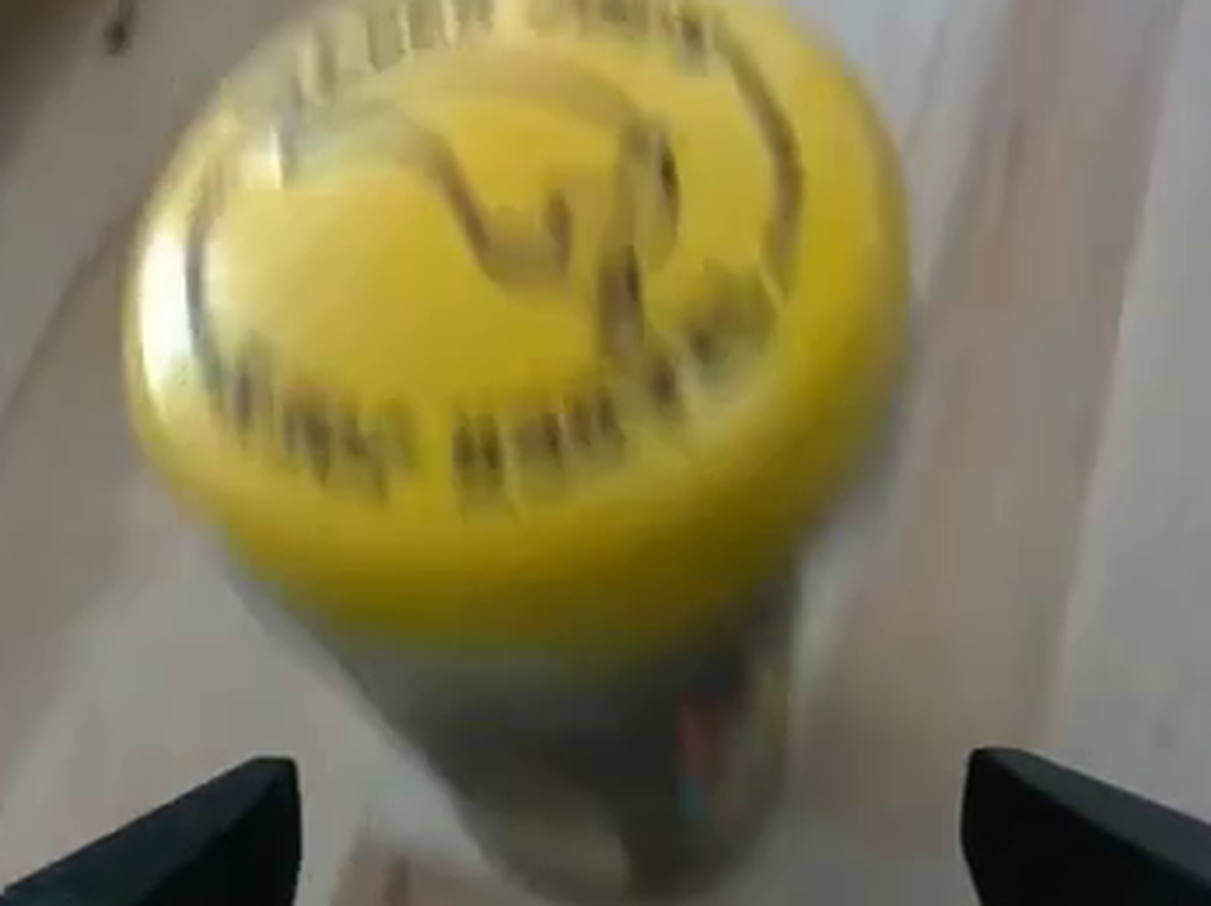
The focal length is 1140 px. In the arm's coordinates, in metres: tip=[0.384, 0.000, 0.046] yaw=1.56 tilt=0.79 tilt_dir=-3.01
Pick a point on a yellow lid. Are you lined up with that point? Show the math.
Yellow lid: pixel (519, 281)
Spot straight below the gripper: (619, 804)
Offset right in the picture: about -0.001 m
Offset up in the picture: about 0.012 m
Picture right, in the arm's axes = (cos(yaw), sin(yaw)) = (cos(1.56), sin(1.56)) = (0.011, 1.000)
Picture up, in the arm's axes = (-sin(yaw), cos(yaw)) = (-1.000, 0.011)
Move = offset right * picture right + offset up * picture up = -0.001 * (0.011, 1.000) + 0.012 * (-1.000, 0.011) = (-0.012, -0.001) m
New position = tip + move = (0.384, 0.000) + (-0.012, -0.001) = (0.372, -0.001) m
Length of the move = sqrt((-0.012)^2 + (-0.001)^2) = 0.012 m
Lined up (within 0.02 m)? 0.012 < 0.02, so yes
